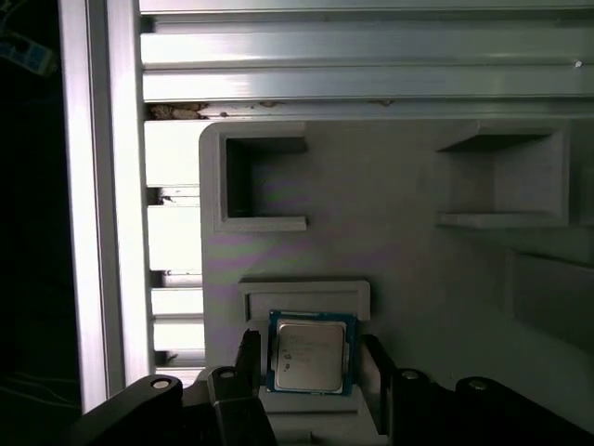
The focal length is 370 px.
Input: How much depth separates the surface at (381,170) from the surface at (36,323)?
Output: 86.2 cm
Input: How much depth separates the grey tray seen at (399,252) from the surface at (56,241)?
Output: 83.9 cm
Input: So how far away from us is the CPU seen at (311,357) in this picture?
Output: 15.7 cm
